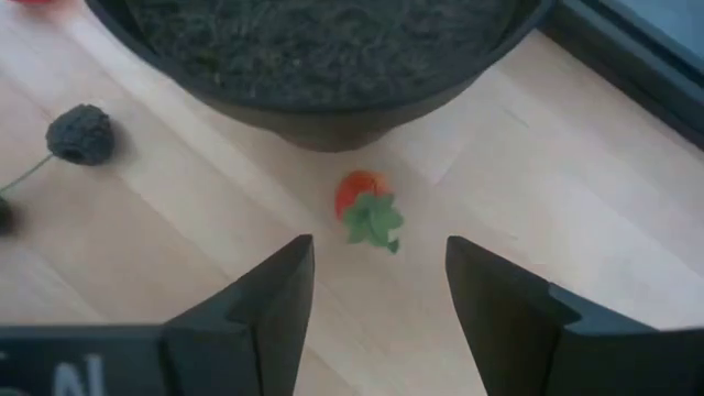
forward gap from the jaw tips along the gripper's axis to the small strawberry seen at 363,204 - 4.4 cm.
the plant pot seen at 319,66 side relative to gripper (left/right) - Left.
